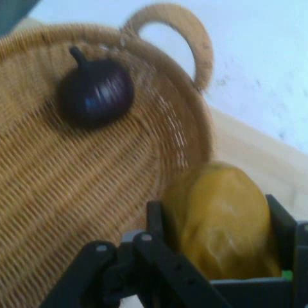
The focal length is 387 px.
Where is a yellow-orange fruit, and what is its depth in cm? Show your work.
Location: (221, 221)
Endpoints: (175, 233), (269, 215)
Size in the image = √((269 - 175)² + (233 - 215)²) = 96 px
Real size ≈ 4.1 cm
Distance from the camera = focal length × real size / size in the image = 387 × 4.1 / 96 = 16.5 cm
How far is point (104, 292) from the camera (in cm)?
12.8
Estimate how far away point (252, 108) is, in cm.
45.5
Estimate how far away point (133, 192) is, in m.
0.40
